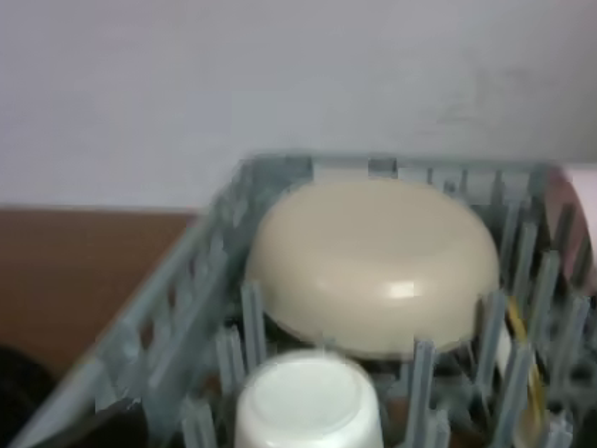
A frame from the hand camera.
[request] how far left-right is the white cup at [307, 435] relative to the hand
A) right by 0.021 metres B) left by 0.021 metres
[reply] B
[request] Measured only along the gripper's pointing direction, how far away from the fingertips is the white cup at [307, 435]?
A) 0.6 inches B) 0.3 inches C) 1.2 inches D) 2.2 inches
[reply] D
